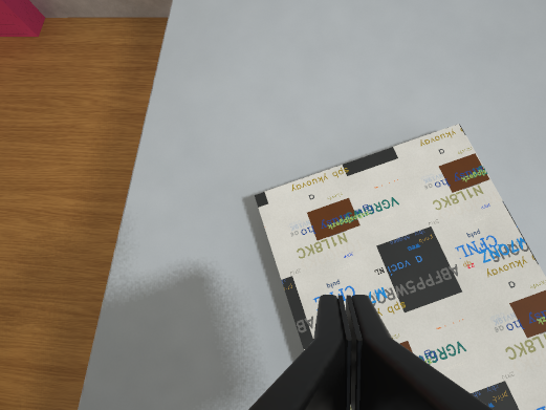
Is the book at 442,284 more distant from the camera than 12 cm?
Yes

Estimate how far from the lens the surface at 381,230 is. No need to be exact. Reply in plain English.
About 20 cm.

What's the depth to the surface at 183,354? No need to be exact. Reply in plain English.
Maybe 21 cm.

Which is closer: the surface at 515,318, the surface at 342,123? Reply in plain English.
The closer one is the surface at 515,318.

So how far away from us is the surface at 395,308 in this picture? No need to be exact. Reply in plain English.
Roughly 18 cm.

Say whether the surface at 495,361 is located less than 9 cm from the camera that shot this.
No

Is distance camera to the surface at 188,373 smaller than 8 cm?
No

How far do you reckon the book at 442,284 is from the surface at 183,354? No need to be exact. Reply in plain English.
14 cm

